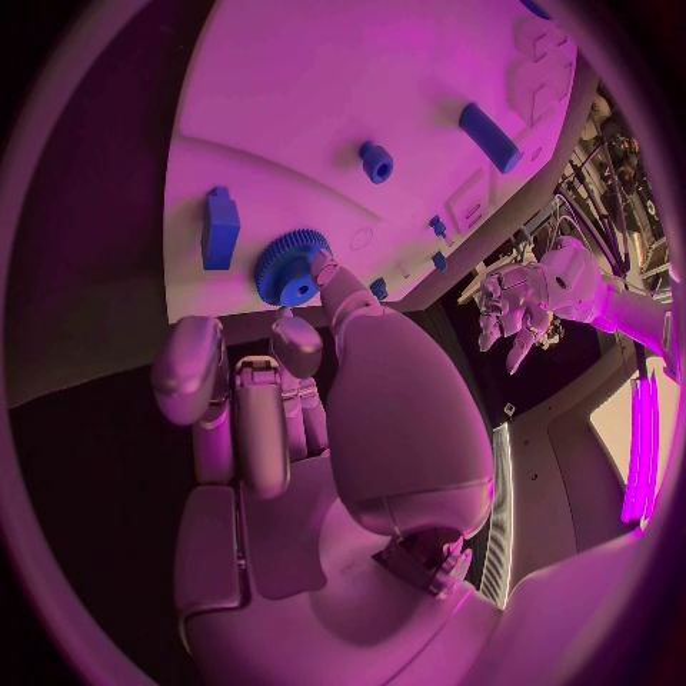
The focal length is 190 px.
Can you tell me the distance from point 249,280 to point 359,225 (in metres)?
0.09

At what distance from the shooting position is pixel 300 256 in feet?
0.39

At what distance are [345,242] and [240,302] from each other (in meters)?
0.09

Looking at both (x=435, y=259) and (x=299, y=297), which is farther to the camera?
(x=435, y=259)

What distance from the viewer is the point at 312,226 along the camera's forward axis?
11.6 centimetres

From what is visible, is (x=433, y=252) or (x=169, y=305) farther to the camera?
(x=433, y=252)

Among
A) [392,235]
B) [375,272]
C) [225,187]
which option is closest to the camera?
[225,187]

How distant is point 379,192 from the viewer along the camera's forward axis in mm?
102

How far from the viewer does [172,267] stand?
0.08m

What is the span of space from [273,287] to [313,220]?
0.04m

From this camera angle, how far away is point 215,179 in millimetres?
61

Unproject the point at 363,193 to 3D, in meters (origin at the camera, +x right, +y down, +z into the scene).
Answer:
(0.015, -0.069, 0.098)

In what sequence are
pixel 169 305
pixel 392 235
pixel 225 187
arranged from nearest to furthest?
pixel 225 187 → pixel 169 305 → pixel 392 235

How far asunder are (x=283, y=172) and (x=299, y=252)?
44 millimetres

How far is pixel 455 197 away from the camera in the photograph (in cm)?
15.3

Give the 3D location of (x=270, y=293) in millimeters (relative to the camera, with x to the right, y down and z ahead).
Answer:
(-47, -28, 129)

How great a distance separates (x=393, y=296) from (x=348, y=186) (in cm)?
26.8

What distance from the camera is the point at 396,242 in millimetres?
186

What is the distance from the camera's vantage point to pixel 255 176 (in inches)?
2.78

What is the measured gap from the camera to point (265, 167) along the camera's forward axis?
0.229ft

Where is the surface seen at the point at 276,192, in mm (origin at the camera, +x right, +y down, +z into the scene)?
(-31, -61, 83)

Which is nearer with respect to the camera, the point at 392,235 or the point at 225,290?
the point at 225,290

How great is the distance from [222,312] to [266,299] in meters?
0.04
